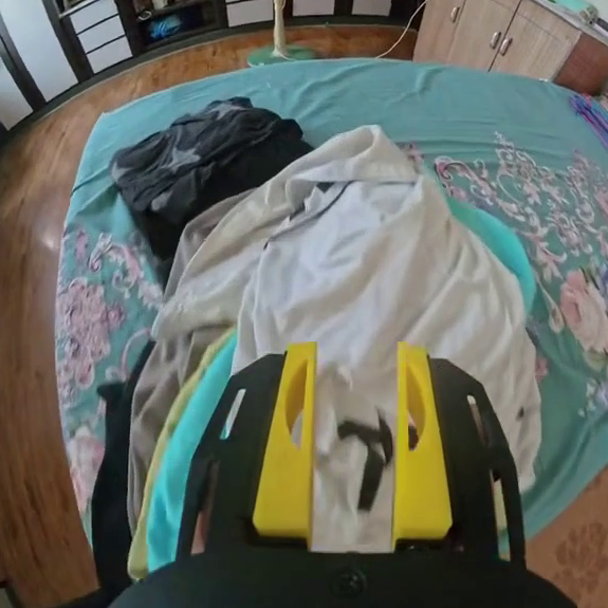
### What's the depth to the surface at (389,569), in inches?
That's 1.5 inches.

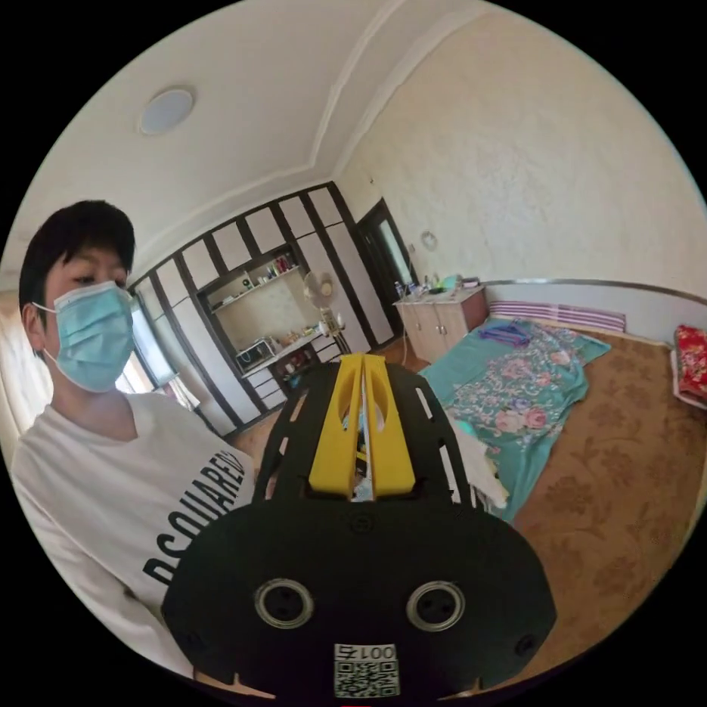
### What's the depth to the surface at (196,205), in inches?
That's 85.2 inches.

